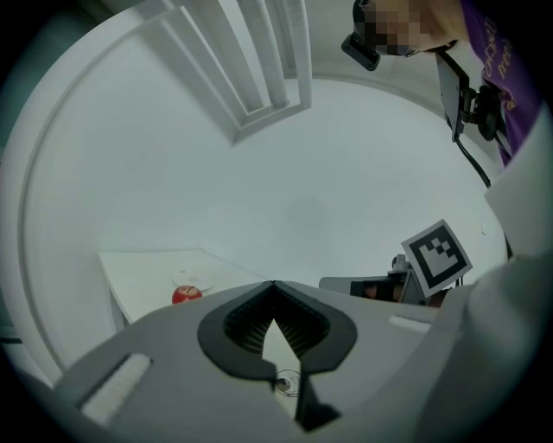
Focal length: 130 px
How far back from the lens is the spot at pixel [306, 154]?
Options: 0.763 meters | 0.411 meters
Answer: 0.763 meters
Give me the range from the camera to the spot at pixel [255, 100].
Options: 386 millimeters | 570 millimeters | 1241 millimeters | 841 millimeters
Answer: 841 millimeters
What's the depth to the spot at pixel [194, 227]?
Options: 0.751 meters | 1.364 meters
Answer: 0.751 meters
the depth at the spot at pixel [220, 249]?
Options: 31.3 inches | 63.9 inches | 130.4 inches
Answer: 31.3 inches
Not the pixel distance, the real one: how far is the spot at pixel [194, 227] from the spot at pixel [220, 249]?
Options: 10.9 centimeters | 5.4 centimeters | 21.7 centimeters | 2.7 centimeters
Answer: 21.7 centimeters
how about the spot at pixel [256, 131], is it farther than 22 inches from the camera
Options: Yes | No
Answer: Yes
